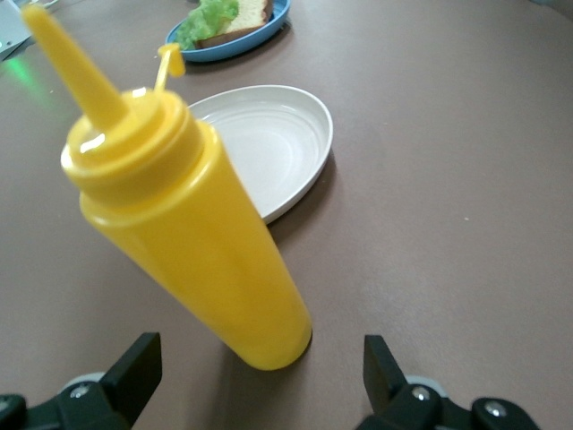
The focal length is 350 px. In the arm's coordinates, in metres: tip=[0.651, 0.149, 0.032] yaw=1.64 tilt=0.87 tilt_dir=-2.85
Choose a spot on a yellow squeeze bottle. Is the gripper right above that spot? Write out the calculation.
Yellow squeeze bottle: pixel (152, 172)
Where the gripper would land: (265, 342)
Error right in the image ≈ 0.001 m
Error up in the image ≈ 0.005 m
Image right, in the arm's axes = (cos(yaw), sin(yaw)) = (cos(1.64), sin(1.64)) = (-0.069, 0.998)
Image up, in the arm's axes = (-sin(yaw), cos(yaw)) = (-0.998, -0.069)
Move = error right · image right + error up · image up = 0.001 · (-0.069, 0.998) + 0.005 · (-0.998, -0.069) = (-0.005, 0.001) m
Goal = tip + move = (0.651, 0.149) + (-0.005, 0.001) = (0.646, 0.150) m
Distance to move = √((-0.005)² + 0.001²) = 0.005 m
Lined up (within 0.02 m)? 0.005 < 0.02, so yes
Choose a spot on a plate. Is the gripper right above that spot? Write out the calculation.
Plate: pixel (273, 127)
Where the gripper would land: (265, 342)
Error right in the image ≈ -0.009 m, after correcting for the viewing angle (in raw pixels, the point is right of the landing spot)
Error up in the image ≈ 0.220 m
Image right, in the arm's axes = (cos(yaw), sin(yaw)) = (cos(1.64), sin(1.64)) = (-0.069, 0.998)
Image up, in the arm's axes = (-sin(yaw), cos(yaw)) = (-0.998, -0.069)
Move = error right · image right + error up · image up = -0.009 · (-0.069, 0.998) + 0.220 · (-0.998, -0.069) = (-0.219, -0.024) m
Goal = tip + move = (0.651, 0.149) + (-0.219, -0.024) = (0.432, 0.125) m
Distance to move = √((-0.219)² + (-0.024)²) = 0.220 m
Lined up (within 0.02 m)? 0.220 ≥ 0.02, so no
